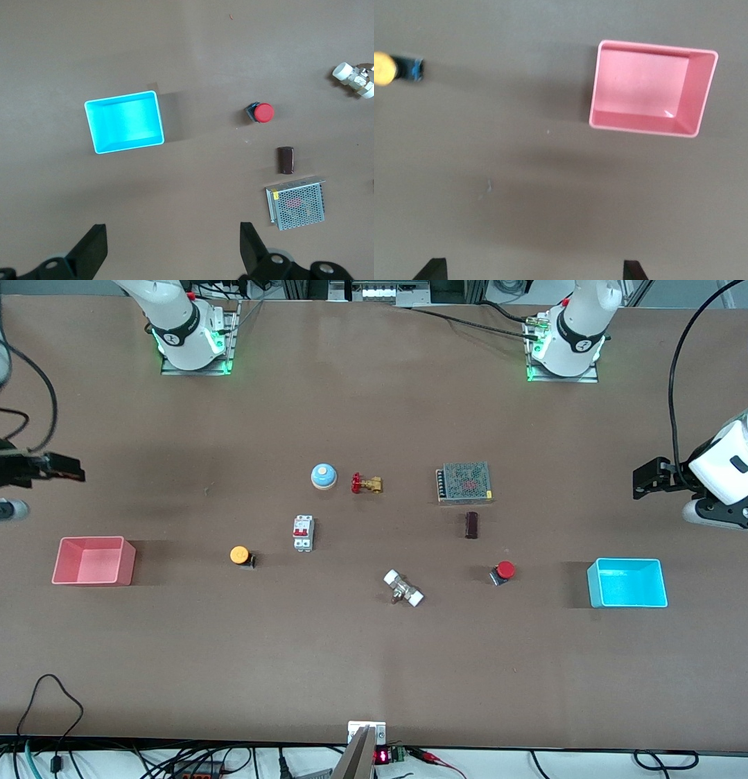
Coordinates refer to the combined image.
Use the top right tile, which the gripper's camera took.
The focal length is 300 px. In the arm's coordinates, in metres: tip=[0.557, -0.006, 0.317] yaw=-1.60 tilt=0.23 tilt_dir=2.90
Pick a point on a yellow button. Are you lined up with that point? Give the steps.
Yellow button: pixel (381, 67)
Spot straight below the gripper: (559, 127)
Gap right in the picture ~ -0.218 m
Gap up in the picture ~ 0.098 m
Picture right, in the arm's axes = (cos(yaw), sin(yaw)) = (cos(-1.60), sin(-1.60)) = (-0.029, -1.000)
Picture up, in the arm's axes = (-sin(yaw), cos(yaw)) = (1.000, -0.029)
Move = gap right * picture right + gap up * picture up = -0.218 * (-0.029, -1.000) + 0.098 * (1.000, -0.029) = (0.104, 0.215) m
Goal = tip + move = (0.557, -0.006) + (0.104, 0.215) = (0.661, 0.209) m
Length of the move = sqrt(0.104**2 + 0.215**2) = 0.239 m
Lined up (within 0.02 m)? 0.239 >= 0.02, so no
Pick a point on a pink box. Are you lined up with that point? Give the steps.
Pink box: pixel (653, 89)
Spot straight below the gripper: (559, 127)
Gap right in the picture ~ 0.141 m
Gap up in the picture ~ 0.060 m
Picture right, in the arm's axes = (cos(yaw), sin(yaw)) = (cos(-1.60), sin(-1.60)) = (-0.029, -1.000)
Picture up, in the arm's axes = (-sin(yaw), cos(yaw)) = (1.000, -0.029)
Move = gap right * picture right + gap up * picture up = 0.141 * (-0.029, -1.000) + 0.060 * (1.000, -0.029) = (0.056, -0.143) m
Goal = tip + move = (0.557, -0.006) + (0.056, -0.143) = (0.613, -0.149) m
Length of the move = sqrt(0.056**2 + (-0.143)**2) = 0.154 m
Lined up (within 0.02 m)? 0.154 >= 0.02, so no
